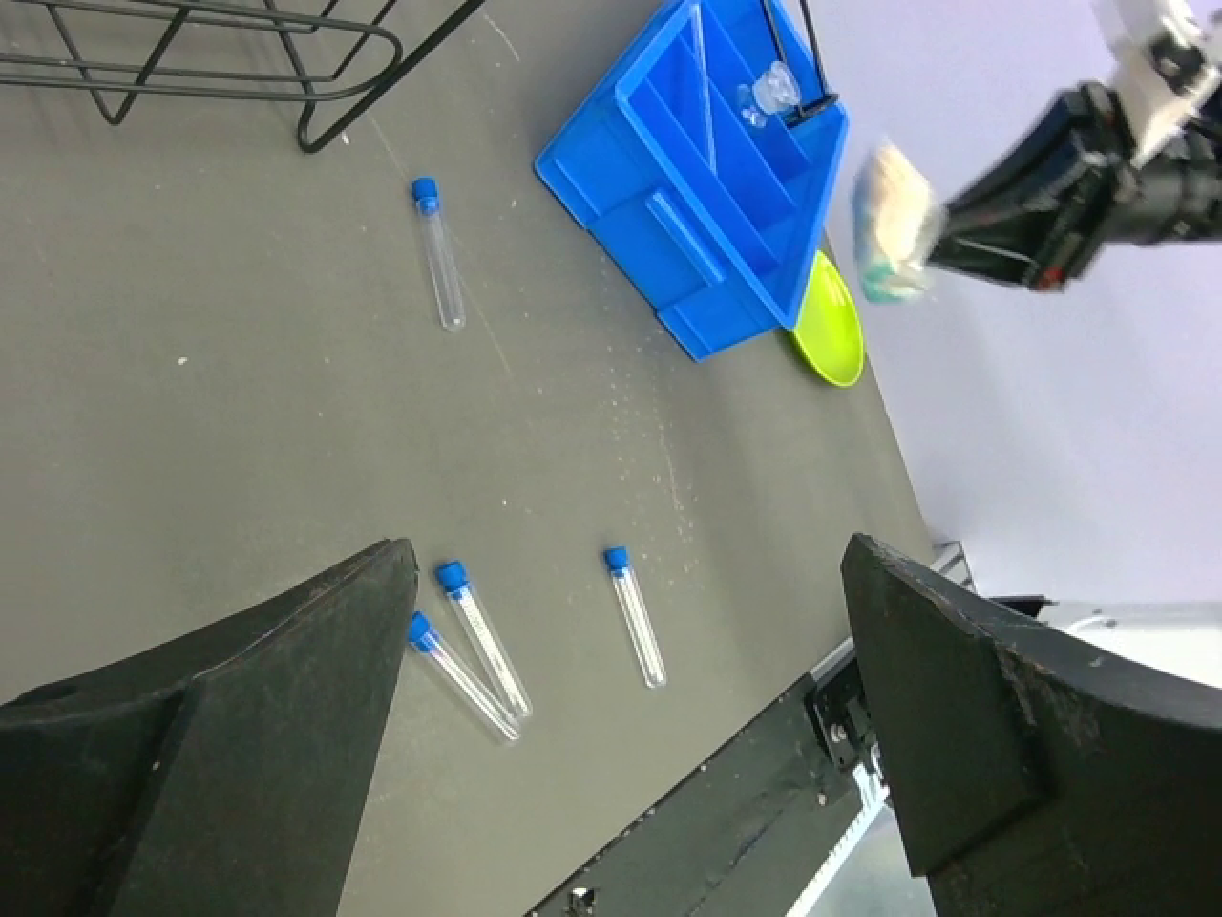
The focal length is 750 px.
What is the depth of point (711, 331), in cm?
54.4
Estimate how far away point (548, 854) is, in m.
0.37
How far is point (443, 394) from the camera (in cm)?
39.6
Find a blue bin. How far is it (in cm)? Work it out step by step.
Pixel: (715, 247)
Edges: (623, 57), (806, 275)
Apparent span = sqrt((806 - 623)^2 + (275 - 57)^2) = 285 px
Physical span: about 20.0 cm
Distance from the camera = focal length * physical span / apparent span = 750 * 20.0 / 285 = 52.6 cm
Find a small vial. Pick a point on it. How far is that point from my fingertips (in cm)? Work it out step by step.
Where the fingertips would meet: pixel (625, 556), depth: about 14.9 cm
Small vial: pixel (631, 597), depth: about 45.4 cm
Ahead = object depth - fingertip depth = 45.4 - 14.9 = 30.5 cm
Right of the fingertips: about 0.5 cm
Down from the fingertips: about 6.4 cm
Straight-line distance = sqrt(ahead^2 + right^2 + down^2) = sqrt(30.5^2 + 0.5^2 + 6.4^2) = 31.2 cm
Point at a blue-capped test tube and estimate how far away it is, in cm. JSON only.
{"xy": [426, 640], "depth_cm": 34.4}
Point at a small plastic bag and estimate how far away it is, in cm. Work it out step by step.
Pixel: (898, 214)
Edges: (900, 151), (900, 300)
Apparent span = 300 - 151 = 149 px
Physical span: about 8.7 cm
Distance from the camera = focal length * physical span / apparent span = 750 * 8.7 / 149 = 43.8 cm
